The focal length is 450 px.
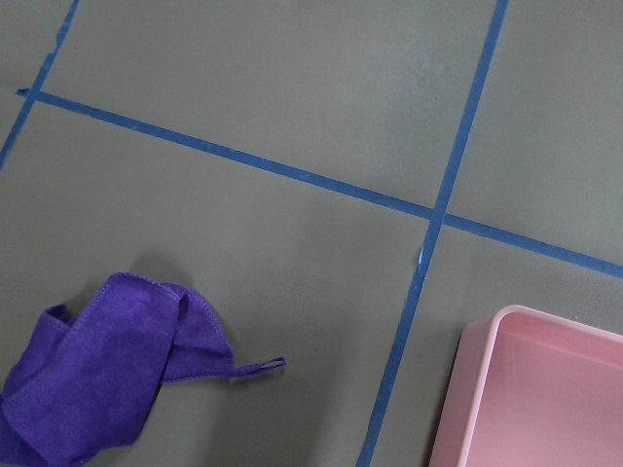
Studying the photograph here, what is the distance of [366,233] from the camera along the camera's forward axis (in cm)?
39.1

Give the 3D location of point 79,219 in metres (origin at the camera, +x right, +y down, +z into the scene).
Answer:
(-0.214, -0.012, 0.413)

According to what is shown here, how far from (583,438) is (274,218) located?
11.88 inches

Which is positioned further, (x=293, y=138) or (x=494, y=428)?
(x=293, y=138)

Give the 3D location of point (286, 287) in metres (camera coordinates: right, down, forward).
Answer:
(-0.022, 0.048, 0.387)

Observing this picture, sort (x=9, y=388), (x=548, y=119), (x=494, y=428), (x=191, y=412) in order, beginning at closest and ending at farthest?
(x=9, y=388)
(x=494, y=428)
(x=191, y=412)
(x=548, y=119)

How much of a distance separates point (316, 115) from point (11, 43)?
0.325 metres

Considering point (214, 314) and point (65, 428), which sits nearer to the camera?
point (65, 428)

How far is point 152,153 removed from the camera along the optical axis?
1.379ft

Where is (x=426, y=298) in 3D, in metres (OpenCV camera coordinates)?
(0.096, 0.055, 0.377)

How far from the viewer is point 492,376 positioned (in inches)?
14.16

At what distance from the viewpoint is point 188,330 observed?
1.245 feet

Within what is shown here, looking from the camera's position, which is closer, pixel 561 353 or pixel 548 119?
pixel 561 353

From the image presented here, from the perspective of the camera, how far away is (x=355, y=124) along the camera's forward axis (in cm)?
41.2

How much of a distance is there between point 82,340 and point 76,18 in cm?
33.1

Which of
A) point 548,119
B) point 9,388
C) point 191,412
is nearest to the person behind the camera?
point 9,388

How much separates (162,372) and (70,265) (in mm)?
130

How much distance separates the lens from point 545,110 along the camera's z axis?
40.2 cm

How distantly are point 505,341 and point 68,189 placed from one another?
0.408 meters

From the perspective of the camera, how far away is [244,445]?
1.198 feet

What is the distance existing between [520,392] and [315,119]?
0.288m

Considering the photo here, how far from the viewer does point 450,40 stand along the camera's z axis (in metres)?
0.422

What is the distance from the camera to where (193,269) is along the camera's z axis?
1.301 ft
